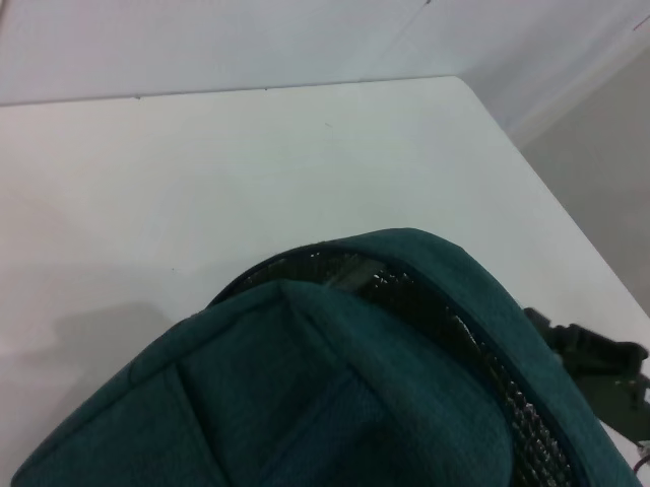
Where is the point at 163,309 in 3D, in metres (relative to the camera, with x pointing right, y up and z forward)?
(-0.092, -0.038, 0.368)

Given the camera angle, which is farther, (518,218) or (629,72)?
(629,72)

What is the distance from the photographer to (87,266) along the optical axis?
354mm

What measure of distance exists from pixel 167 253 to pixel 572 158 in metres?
1.426

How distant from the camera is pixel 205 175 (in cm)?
45.0

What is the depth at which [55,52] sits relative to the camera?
363 mm

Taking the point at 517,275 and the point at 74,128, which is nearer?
the point at 74,128

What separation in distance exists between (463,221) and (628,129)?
1073 mm

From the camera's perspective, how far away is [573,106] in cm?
150.6

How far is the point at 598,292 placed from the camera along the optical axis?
0.731 m

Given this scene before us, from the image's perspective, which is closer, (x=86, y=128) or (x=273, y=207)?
(x=86, y=128)

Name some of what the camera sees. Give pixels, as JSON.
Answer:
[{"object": "bag", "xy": [336, 405]}]

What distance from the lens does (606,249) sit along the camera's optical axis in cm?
161.6

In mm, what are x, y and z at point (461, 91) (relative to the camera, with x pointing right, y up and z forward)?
(186, 203, 811)

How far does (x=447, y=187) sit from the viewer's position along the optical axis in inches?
25.73

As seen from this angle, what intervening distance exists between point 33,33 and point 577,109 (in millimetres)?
1459

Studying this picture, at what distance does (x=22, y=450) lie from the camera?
28.4 cm

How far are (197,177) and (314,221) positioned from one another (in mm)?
102
